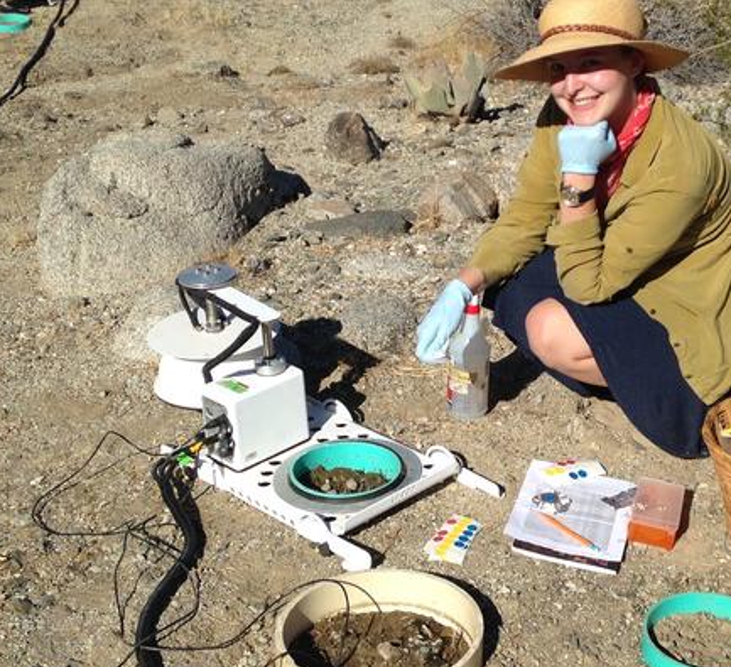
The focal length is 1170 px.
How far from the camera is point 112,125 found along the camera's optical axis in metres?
6.45

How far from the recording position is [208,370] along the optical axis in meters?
3.15

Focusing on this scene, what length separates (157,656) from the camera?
2.58 metres

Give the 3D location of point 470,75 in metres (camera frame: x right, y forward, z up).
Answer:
(0.52, 5.76, 1.28)

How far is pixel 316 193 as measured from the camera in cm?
514

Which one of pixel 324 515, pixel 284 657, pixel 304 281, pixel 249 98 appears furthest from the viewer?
pixel 249 98

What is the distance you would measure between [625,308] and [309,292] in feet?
4.87

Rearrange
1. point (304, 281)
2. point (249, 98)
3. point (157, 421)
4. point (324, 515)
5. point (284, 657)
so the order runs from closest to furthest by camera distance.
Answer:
point (284, 657)
point (324, 515)
point (157, 421)
point (304, 281)
point (249, 98)

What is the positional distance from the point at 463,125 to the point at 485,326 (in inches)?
105

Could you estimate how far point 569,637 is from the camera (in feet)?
8.64

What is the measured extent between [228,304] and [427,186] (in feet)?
6.83

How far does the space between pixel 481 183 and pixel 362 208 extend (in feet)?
1.74

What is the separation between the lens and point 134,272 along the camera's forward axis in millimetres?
4388

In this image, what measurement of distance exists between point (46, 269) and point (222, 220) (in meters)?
0.70

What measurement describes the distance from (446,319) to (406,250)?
1.42m

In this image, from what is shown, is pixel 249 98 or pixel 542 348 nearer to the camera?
pixel 542 348

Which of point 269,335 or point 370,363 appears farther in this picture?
point 370,363

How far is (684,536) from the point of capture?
2962 mm

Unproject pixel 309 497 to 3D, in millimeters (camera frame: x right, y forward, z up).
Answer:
(-141, 2964, -414)

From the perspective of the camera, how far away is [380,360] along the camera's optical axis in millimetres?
3817

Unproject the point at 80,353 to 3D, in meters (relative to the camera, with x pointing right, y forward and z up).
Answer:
(-0.97, 3.96, -0.07)

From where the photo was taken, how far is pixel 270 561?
2894mm

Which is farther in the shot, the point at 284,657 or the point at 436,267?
the point at 436,267
